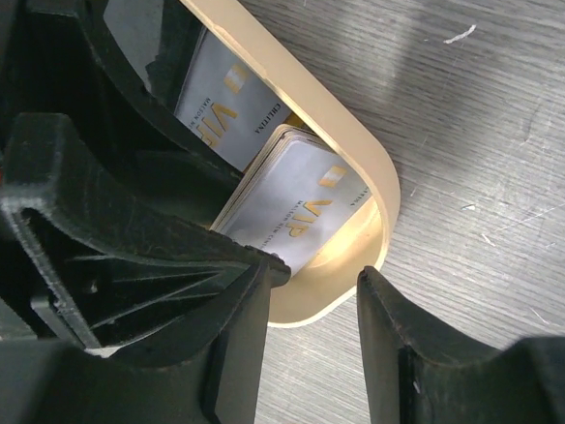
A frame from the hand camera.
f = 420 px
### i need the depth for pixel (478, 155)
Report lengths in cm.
17.0 cm

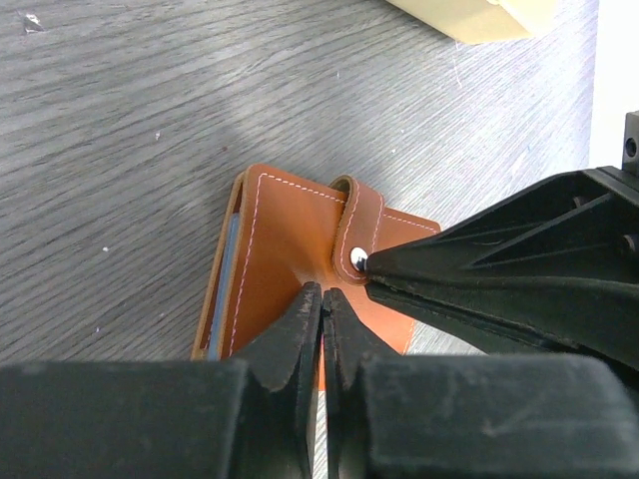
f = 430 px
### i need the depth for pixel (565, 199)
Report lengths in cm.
14.1 cm

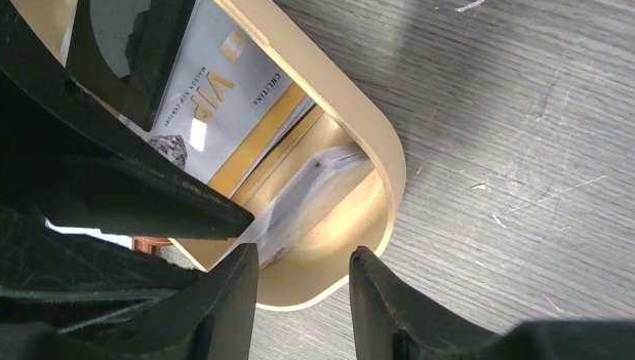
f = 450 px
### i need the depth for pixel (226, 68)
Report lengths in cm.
18.5 cm

